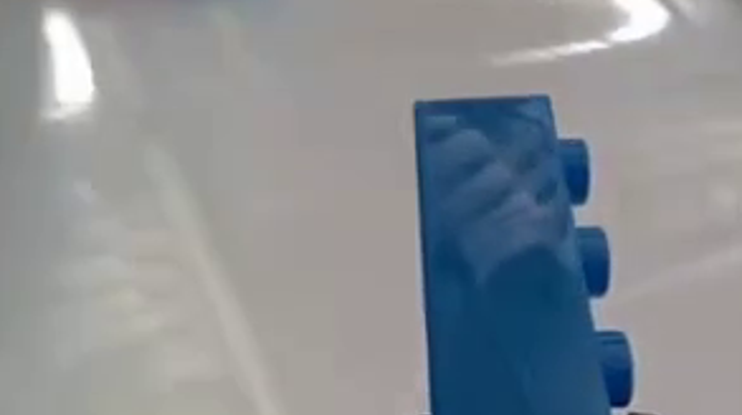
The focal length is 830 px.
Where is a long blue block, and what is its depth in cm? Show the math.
Location: (515, 322)
Endpoints: (429, 367), (629, 351)
Span in the image = √((629 − 429)² + (367 − 351)²) = 201 px
Real span ≈ 2.3 cm
Distance from the camera = focal length × real span / span in the image = 830 × 2.3 / 201 = 9.5 cm
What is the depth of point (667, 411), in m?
0.294
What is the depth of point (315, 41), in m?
0.352
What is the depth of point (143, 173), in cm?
28.3
